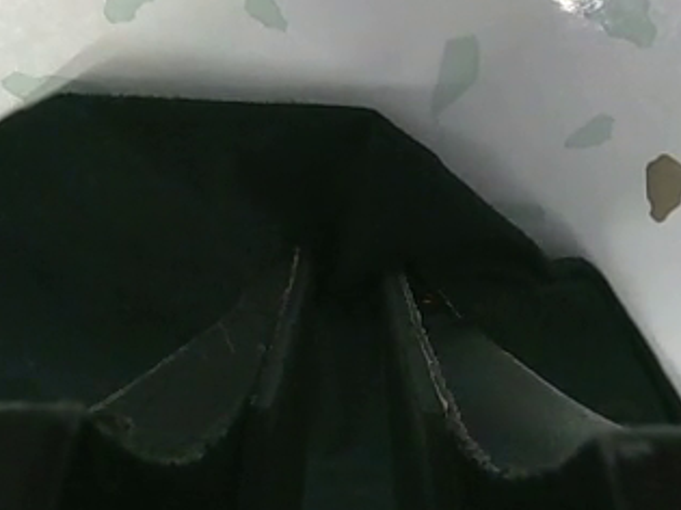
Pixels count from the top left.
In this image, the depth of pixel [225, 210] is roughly 6 in.
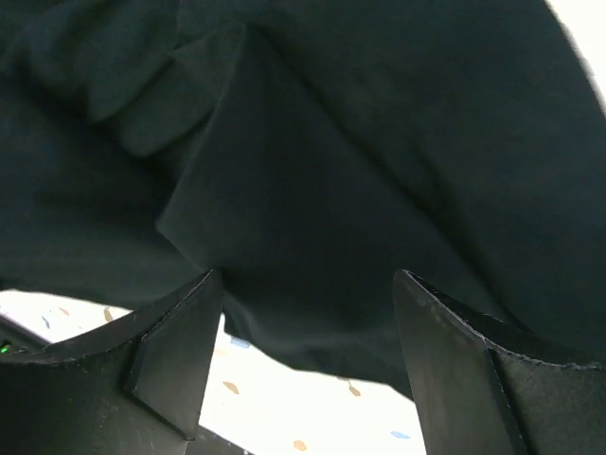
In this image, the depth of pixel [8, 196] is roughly 7 in.
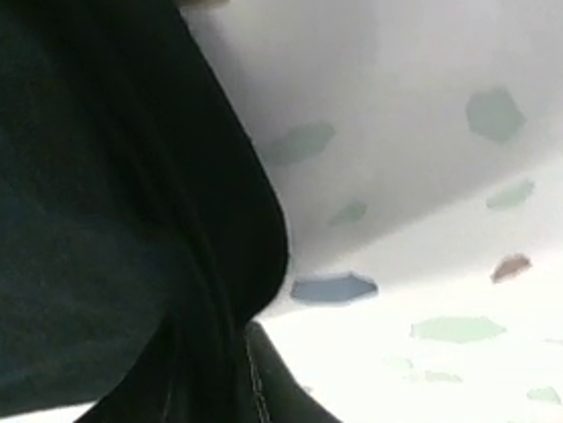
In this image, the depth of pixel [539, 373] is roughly 7 in.
